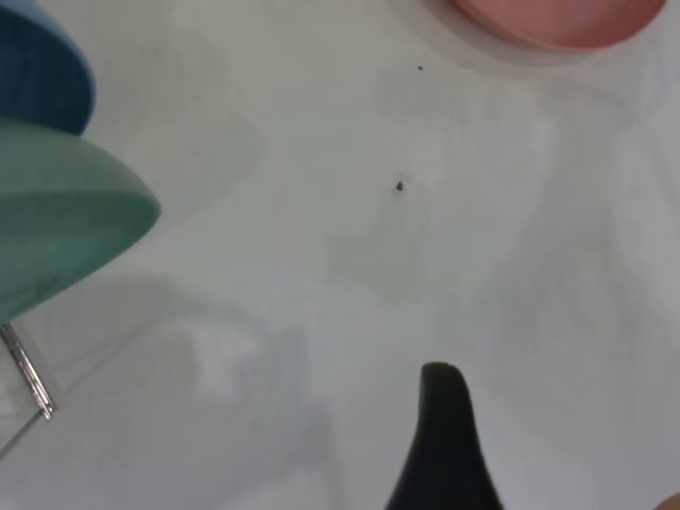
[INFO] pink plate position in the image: <564, 22>
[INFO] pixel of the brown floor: Brown floor not visible.
